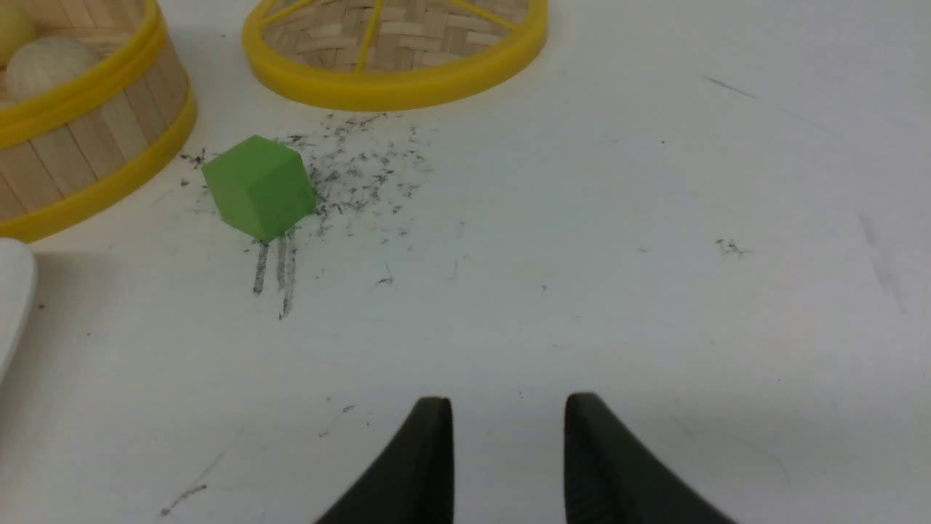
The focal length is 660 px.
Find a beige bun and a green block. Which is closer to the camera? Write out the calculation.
Beige bun: at (47, 66), depth: about 35.5 cm
Green block: at (258, 185), depth: about 30.6 cm
Depths: 30.6 < 35.5
Closer: green block
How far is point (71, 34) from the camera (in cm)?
45.0
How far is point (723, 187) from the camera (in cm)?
33.4
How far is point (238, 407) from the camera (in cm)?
25.4
